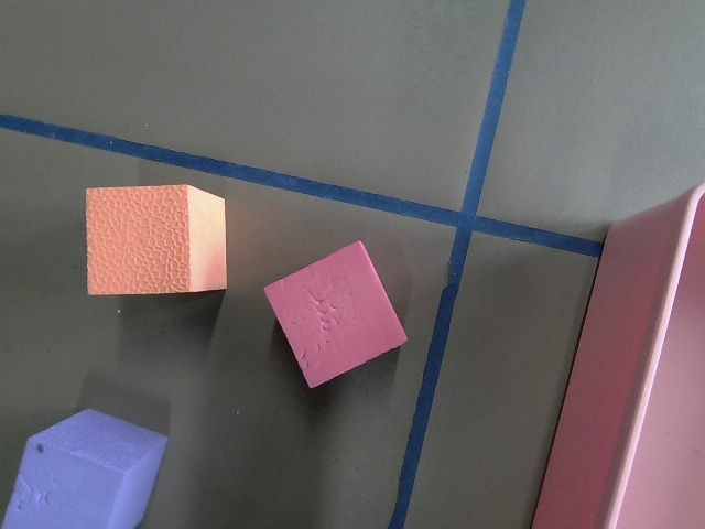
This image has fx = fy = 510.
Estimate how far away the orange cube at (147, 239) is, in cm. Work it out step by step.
True size ≈ 8.1 cm
Edge pixels: (87, 240), (225, 238)
Size in the image = √((225 − 87)² + (240 − 238)²) = 138 px
Depth = focal length × true size ÷ size in the image = 510 × 8.1 ÷ 138 = 29.9 cm
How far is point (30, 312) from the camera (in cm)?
35.0
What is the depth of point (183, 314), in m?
0.342
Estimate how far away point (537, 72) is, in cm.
32.6
